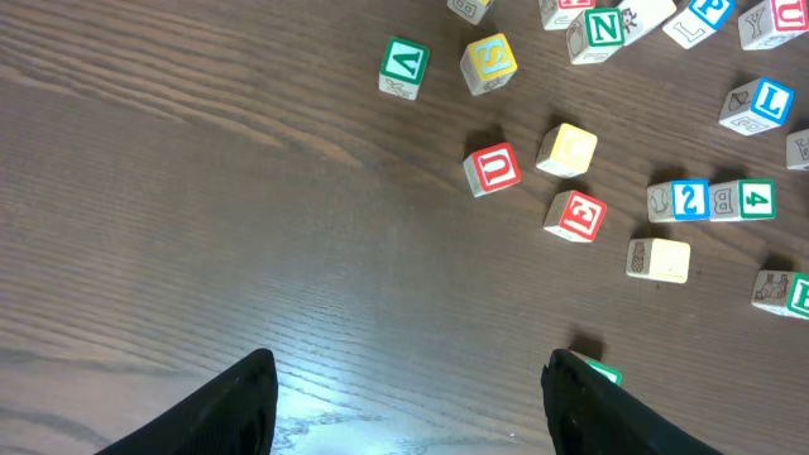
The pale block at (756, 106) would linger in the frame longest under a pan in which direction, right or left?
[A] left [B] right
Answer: [B]
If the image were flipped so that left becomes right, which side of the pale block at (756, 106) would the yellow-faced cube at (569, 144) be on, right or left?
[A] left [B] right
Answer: [B]
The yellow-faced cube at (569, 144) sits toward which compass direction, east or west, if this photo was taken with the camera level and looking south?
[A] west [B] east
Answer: [A]
